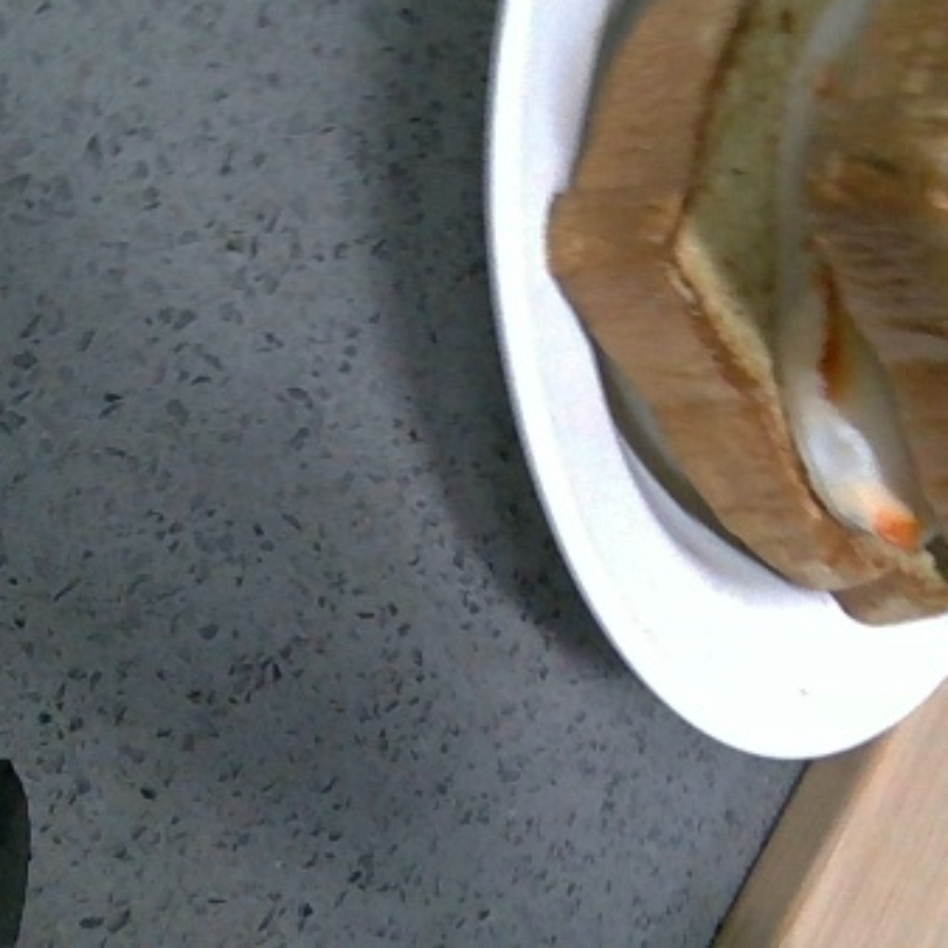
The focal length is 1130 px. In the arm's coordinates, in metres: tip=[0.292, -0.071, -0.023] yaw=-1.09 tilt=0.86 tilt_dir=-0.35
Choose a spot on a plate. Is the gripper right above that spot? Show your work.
Plate: at (760, 662)
Spot straight below the gripper: (123, 741)
Gap right in the picture ≈ 0.112 m
Gap up in the picture ≈ 0.011 m
Picture right, in the arm's axes = (cos(yaw), sin(yaw)) = (cos(-1.09), sin(-1.09)) = (0.462, -0.887)
Picture up, in the arm's axes = (-sin(yaw), cos(yaw)) = (0.887, 0.462)
Move = gap right × picture right + gap up × picture up = 0.112 × (0.462, -0.887) + 0.011 × (0.887, 0.462) = (0.062, -0.094) m
Target = tip + move = (0.292, -0.071) + (0.062, -0.094) = (0.354, -0.165) m
Length of the move = √(0.062² + (-0.094)²) = 0.113 m
Lined up (within 0.02 m)? 0.113 ≥ 0.02, so no
